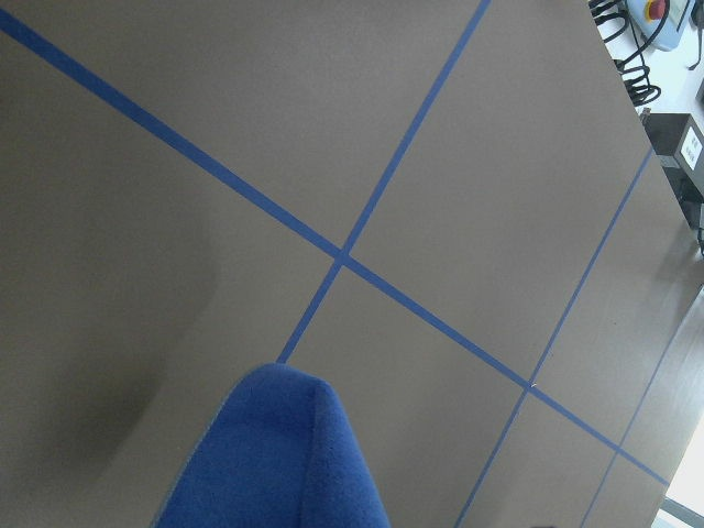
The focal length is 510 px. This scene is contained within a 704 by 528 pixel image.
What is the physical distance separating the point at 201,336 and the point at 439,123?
290mm

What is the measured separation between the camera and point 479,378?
0.628 meters

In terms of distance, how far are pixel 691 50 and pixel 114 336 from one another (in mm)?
1104

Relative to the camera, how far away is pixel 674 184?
0.970 meters

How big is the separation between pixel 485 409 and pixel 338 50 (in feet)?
1.538

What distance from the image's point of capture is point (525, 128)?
1.856 feet

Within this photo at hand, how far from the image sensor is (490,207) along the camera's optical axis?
56.2cm

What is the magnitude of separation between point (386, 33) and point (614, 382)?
2.370 feet

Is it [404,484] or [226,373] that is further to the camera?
[404,484]

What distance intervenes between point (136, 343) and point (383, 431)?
0.286 m

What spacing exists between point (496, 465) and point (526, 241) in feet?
1.035

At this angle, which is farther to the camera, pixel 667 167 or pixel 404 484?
pixel 667 167

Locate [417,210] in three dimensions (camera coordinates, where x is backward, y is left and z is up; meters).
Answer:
(-0.498, -0.063, 0.055)

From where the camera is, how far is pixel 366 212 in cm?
46.1

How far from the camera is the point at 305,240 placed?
1.406ft

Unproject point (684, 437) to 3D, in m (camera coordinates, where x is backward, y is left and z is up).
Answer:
(-1.183, -0.772, -0.396)

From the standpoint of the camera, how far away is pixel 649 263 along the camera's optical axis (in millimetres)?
841

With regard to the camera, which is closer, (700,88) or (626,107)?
(626,107)

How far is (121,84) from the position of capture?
320 mm

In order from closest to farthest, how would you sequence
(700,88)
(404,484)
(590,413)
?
(404,484), (590,413), (700,88)

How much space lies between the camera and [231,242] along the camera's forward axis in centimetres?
38.9

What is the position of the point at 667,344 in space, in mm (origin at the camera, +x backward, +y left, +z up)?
(-973, -600, -149)

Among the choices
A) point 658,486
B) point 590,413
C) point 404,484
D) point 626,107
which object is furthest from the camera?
point 658,486
